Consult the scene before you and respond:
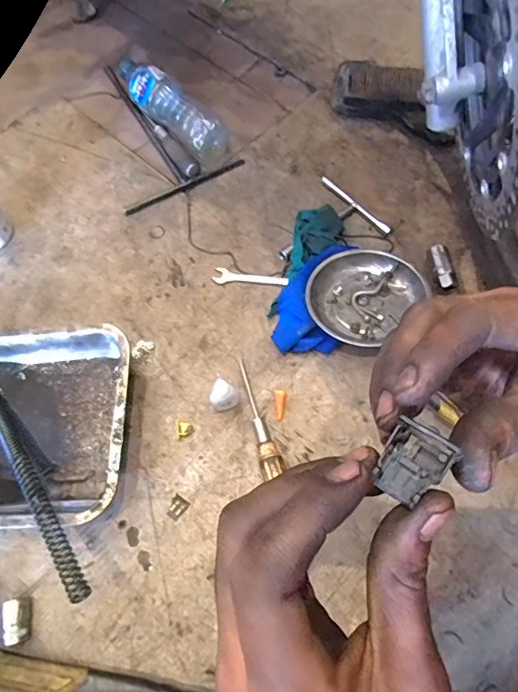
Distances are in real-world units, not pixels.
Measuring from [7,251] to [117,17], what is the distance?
55.8 cm

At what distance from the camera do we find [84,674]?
424 mm

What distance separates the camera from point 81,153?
0.727 m

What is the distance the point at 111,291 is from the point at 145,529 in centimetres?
30.4

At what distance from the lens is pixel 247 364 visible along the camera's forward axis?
56.7 centimetres

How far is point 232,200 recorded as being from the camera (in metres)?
0.680

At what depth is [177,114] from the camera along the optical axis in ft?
2.263

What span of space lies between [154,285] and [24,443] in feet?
0.809

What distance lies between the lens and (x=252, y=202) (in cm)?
67.6

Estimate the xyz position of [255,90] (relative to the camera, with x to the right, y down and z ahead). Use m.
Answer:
(-0.006, -0.433, 0.786)

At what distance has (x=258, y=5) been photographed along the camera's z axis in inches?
34.92

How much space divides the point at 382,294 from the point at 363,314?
39 mm

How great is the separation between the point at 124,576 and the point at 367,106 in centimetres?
72.6

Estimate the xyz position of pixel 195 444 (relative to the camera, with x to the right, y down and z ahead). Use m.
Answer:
(-0.072, 0.112, 0.528)

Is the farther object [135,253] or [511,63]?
[135,253]

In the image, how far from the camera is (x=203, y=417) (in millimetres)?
541

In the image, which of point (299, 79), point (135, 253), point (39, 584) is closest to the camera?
point (39, 584)

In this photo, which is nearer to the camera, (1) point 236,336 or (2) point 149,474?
(2) point 149,474

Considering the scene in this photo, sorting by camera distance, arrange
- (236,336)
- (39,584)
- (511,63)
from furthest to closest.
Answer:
(236,336) > (39,584) > (511,63)

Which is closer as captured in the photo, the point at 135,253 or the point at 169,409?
the point at 169,409

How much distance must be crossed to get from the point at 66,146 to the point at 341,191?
0.440m

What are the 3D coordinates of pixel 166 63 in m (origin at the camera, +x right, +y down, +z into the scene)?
(-0.164, -0.498, 0.819)

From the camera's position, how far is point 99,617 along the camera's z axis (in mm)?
461
